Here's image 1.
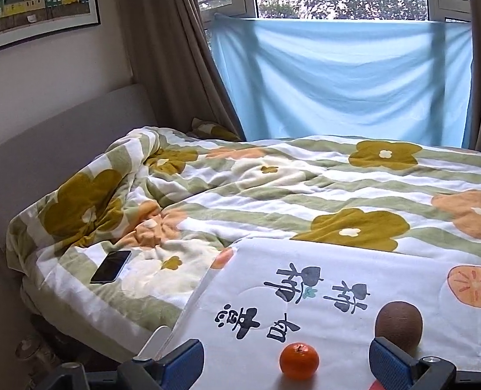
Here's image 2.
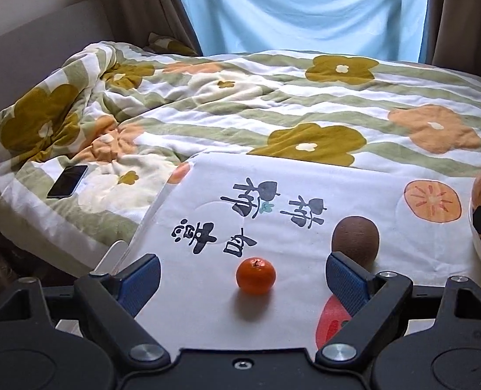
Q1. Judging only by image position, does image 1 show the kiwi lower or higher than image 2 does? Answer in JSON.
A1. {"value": "lower"}

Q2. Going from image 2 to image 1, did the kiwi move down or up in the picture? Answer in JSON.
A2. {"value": "down"}

